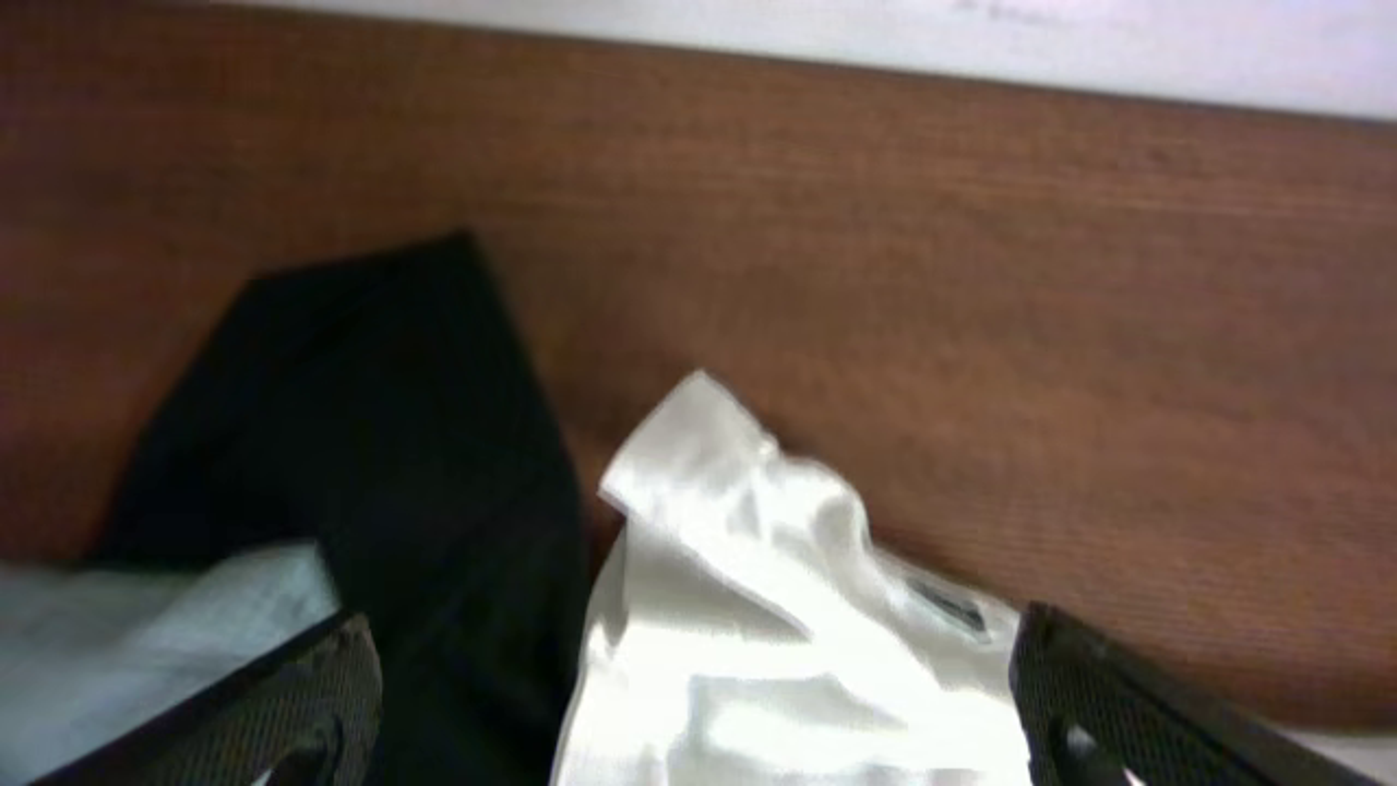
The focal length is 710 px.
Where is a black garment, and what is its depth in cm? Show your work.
Location: (352, 429)
Edges: (208, 343), (579, 637)
Size in the image = √((579 - 208)² + (637 - 343)²) = 473 px
Real size ≈ 11.3 cm
Distance = focal length · real size / size in the image = 710 · 11.3 / 473 = 17.0 cm
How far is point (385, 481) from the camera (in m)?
0.157
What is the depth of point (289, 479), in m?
0.156
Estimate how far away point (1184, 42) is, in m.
0.176
